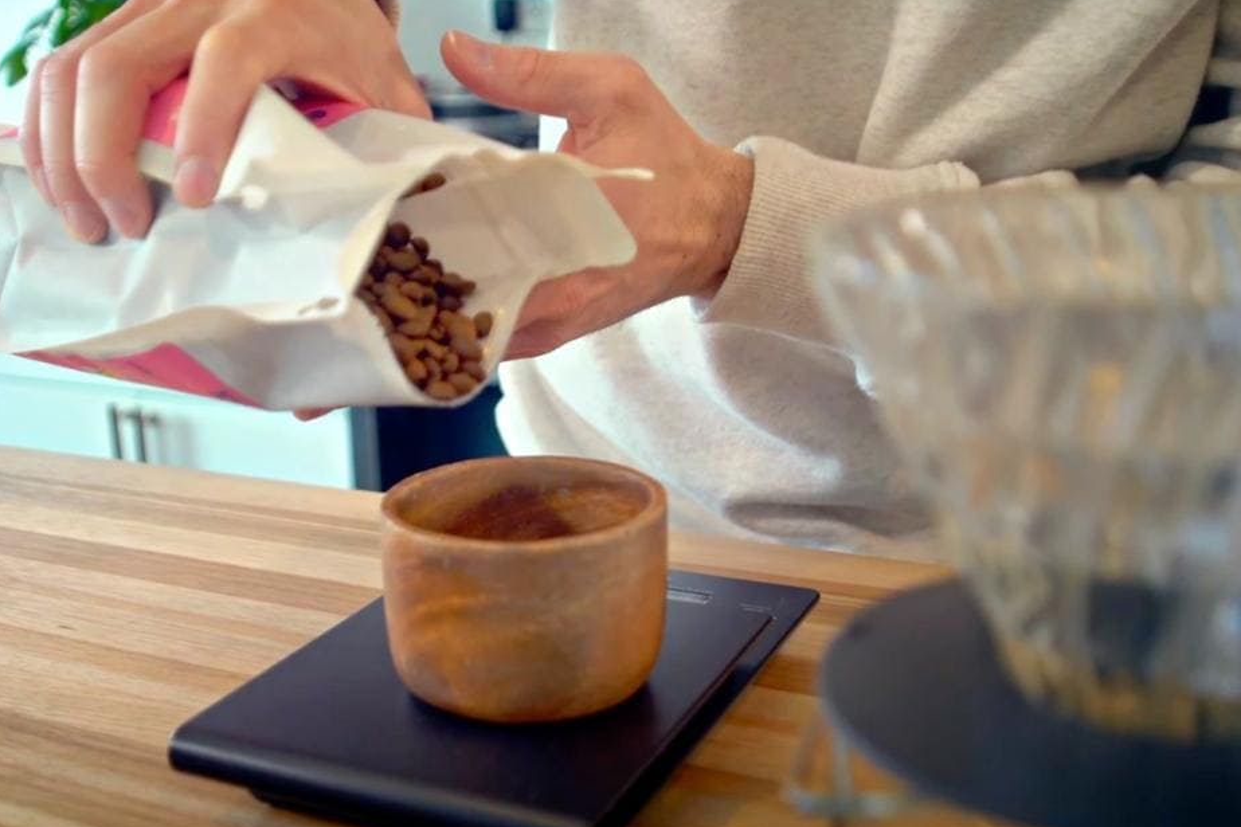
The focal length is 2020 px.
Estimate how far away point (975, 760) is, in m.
0.428
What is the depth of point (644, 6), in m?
0.918
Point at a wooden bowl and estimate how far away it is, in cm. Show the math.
Position in the image: (525, 587)
Opposite edges: (387, 603), (666, 571)
Apparent span = sqrt((666 - 387)**2 + (603 - 571)**2) = 281 px
Real span ~ 7.9 cm
Depth = focal length * real span / apparent span = 2020 * 7.9 / 281 = 56.8 cm
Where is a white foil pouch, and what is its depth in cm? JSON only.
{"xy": [266, 254], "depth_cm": 61.9}
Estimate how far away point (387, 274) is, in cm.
61.1
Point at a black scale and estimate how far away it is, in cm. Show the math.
Position in the image: (485, 765)
Opposite edges: (175, 765), (794, 626)
Apparent span = sqrt((794 - 175)**2 + (765 - 626)**2) = 634 px
Real span ~ 17.8 cm
Depth = focal length * real span / apparent span = 2020 * 17.8 / 634 = 56.7 cm
